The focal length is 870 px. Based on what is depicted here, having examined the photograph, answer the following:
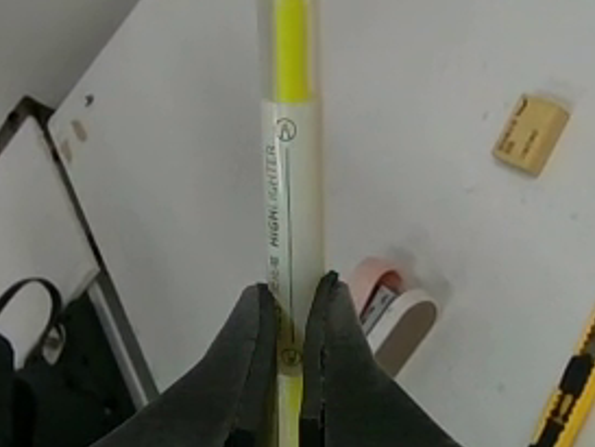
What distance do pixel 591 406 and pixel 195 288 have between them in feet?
0.832

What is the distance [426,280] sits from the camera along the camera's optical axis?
0.408 metres

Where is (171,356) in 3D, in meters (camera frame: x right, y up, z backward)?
(-0.074, -0.078, -0.512)

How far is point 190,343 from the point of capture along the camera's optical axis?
0.505m

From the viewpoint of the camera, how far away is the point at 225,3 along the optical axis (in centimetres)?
58.2

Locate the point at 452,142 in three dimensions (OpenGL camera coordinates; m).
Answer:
(0.076, 0.040, -0.420)

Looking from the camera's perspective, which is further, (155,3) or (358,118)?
(155,3)

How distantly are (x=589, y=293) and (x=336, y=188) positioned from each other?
157mm

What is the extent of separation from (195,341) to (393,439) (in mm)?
429

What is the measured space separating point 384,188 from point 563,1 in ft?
0.415

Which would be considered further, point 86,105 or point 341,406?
point 86,105

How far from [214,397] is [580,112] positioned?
322 mm

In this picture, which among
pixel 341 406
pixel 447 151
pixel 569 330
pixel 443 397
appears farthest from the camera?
pixel 447 151

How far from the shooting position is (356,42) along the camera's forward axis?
1.595 ft

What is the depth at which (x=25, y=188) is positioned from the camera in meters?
0.683

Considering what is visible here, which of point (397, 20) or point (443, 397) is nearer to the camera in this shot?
point (443, 397)

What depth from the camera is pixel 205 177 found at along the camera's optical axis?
541 millimetres

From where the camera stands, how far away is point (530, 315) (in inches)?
14.40

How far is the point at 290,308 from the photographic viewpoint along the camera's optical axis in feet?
0.429

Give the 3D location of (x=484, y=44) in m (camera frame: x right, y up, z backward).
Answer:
(0.094, 0.090, -0.426)

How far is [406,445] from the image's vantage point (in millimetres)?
79

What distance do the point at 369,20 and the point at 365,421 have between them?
42.2 centimetres

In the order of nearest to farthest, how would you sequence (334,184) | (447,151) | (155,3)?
(447,151) → (334,184) → (155,3)
